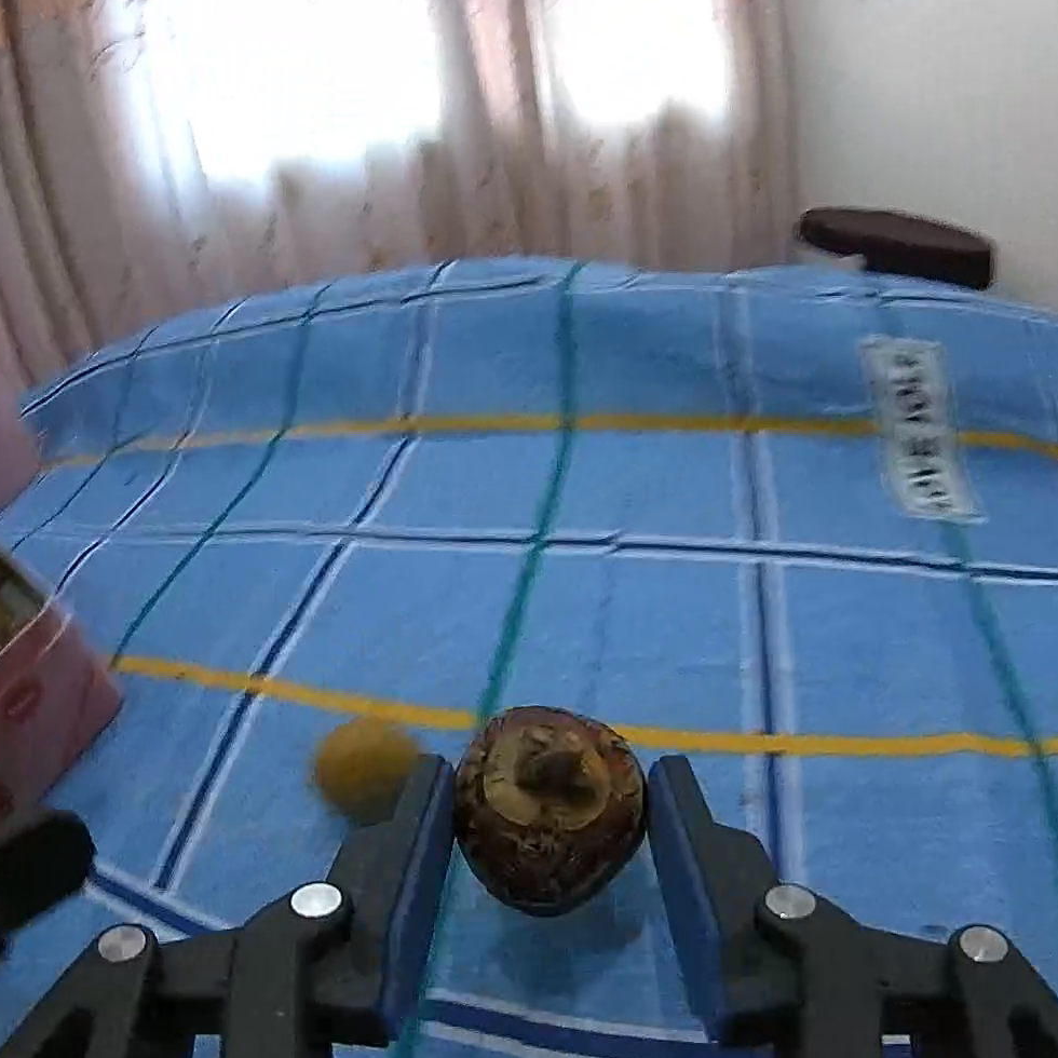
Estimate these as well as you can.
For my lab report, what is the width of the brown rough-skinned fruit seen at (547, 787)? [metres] about 0.038 m
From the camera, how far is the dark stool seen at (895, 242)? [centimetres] about 143.1 cm
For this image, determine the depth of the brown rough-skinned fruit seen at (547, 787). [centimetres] about 11.5 cm
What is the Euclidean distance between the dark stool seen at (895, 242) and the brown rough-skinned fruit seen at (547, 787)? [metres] about 1.917 m
